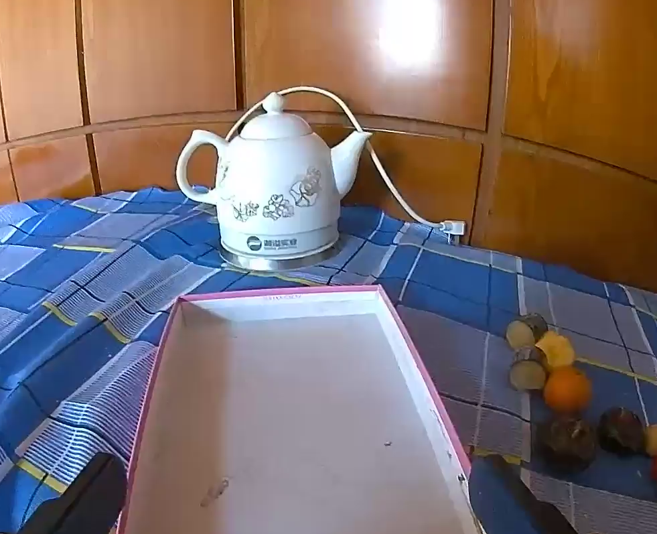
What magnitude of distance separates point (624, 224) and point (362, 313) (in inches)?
17.42

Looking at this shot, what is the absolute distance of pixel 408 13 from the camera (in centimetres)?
49.0

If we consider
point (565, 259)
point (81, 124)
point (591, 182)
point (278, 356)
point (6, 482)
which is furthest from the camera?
point (81, 124)

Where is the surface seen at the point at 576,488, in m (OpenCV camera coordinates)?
(0.177, 0.143, 0.217)

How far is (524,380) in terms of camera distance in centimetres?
30.1

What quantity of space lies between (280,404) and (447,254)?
0.33 m

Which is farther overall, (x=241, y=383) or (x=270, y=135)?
(x=270, y=135)

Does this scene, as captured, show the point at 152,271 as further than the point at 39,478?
Yes

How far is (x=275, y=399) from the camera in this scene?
0.930 feet

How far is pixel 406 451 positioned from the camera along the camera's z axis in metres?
0.24

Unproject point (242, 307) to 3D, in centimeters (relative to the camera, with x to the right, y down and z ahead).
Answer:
(-7.9, 3.7, 36.8)

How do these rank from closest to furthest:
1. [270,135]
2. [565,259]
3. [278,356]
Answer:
1. [278,356]
2. [270,135]
3. [565,259]

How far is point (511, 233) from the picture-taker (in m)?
0.57

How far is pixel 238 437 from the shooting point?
24.9 centimetres

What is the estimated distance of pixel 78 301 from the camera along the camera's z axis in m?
0.39

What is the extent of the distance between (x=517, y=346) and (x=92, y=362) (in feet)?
1.27

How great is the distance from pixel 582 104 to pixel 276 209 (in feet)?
1.45

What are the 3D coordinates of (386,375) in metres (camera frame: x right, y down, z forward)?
(0.045, 0.083, 0.309)

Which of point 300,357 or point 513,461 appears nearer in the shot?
point 513,461

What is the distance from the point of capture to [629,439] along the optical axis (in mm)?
235

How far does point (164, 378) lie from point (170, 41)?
61.0 centimetres

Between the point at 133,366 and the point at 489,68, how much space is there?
55.3 centimetres

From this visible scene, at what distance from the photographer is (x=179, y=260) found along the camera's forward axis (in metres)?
0.48
